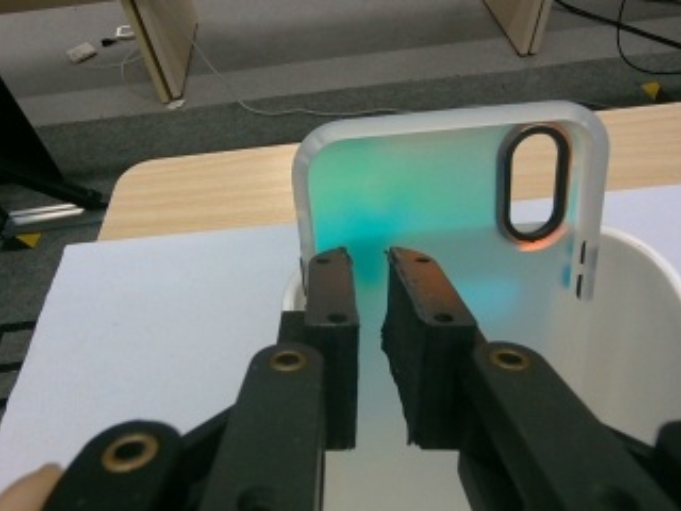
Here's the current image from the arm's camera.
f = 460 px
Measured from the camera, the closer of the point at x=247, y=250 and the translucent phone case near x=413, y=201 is the translucent phone case near x=413, y=201.
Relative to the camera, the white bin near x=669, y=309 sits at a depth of 113 mm.
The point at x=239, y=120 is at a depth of 1491 mm.
